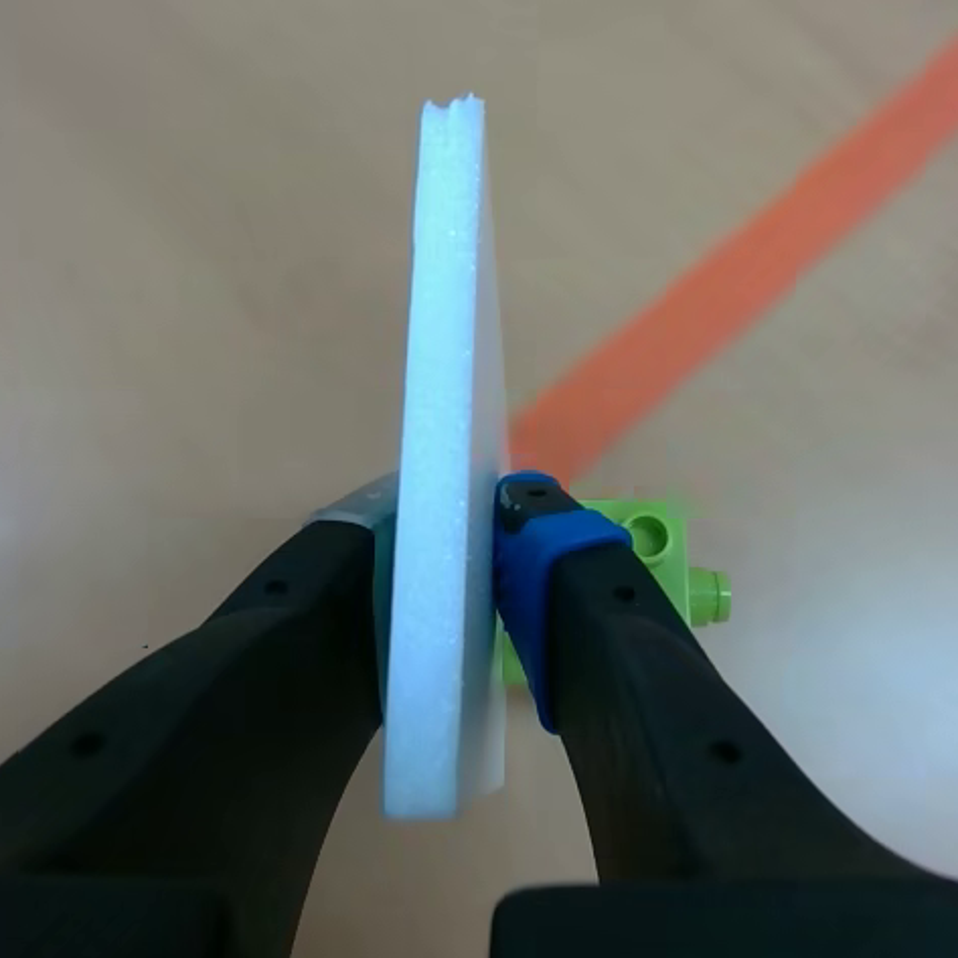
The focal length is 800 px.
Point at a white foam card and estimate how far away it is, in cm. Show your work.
Pixel: (446, 365)
Endpoints: (442, 818), (461, 97)
Apparent size = √((461 − 442)² + (818 − 97)²) = 721 px
Real size ≈ 8.4 cm
Distance = focal length × real size ÷ apparent size = 800 × 8.4 ÷ 721 = 9.3 cm
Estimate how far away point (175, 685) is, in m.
0.071
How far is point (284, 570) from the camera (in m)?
0.095
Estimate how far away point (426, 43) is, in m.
0.248
